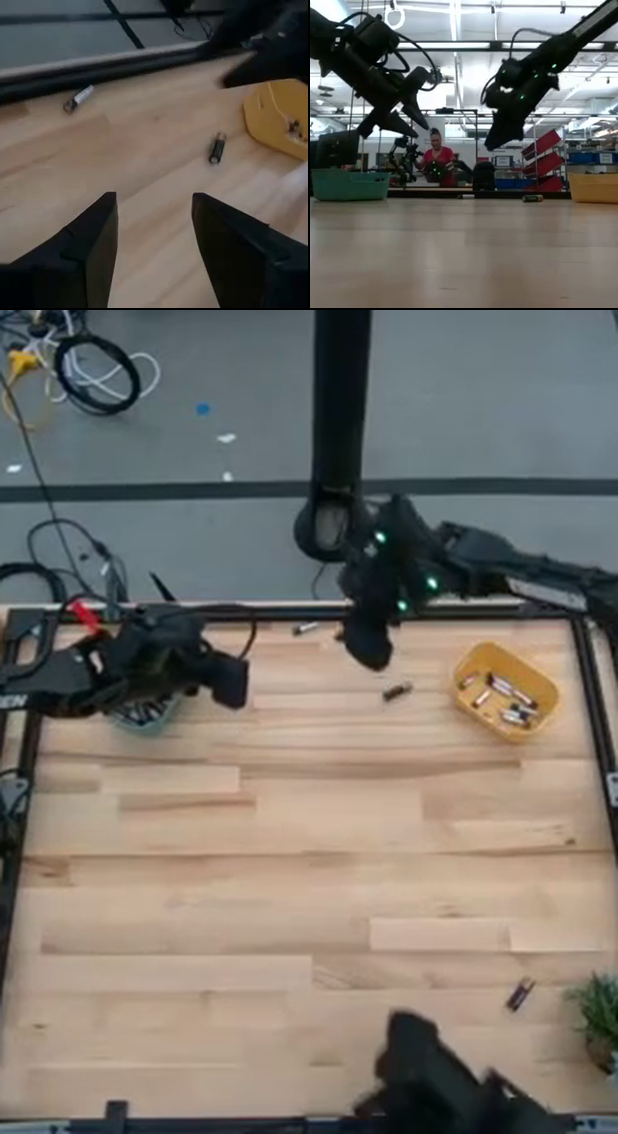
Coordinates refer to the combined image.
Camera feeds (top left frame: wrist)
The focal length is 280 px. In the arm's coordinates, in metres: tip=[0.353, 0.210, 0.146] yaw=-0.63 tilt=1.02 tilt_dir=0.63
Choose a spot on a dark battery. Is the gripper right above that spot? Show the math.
Dark battery: pixel (217, 148)
Where the gripper would land: (60, 273)
Error right in the image: about 0.170 m
Error up in the image: about 0.160 m
Image right, in the arm's axes = (cos(yaw), sin(yaw)) = (cos(-0.63), sin(-0.63)) = (0.808, -0.589)
Image up, in the arm's axes = (-sin(yaw), cos(yaw)) = (0.589, 0.808)
Move = error right * image right + error up * image up = 0.170 * (0.808, -0.589) + 0.160 * (0.589, 0.808) = (0.232, 0.029) m
Target = tip + move = (0.353, 0.210) + (0.232, 0.029) = (0.585, 0.239) m
Length of the move = sqrt(0.232^2 + 0.029^2) = 0.234 m
Lined up (within 0.02 m)? 0.234 >= 0.02, so no
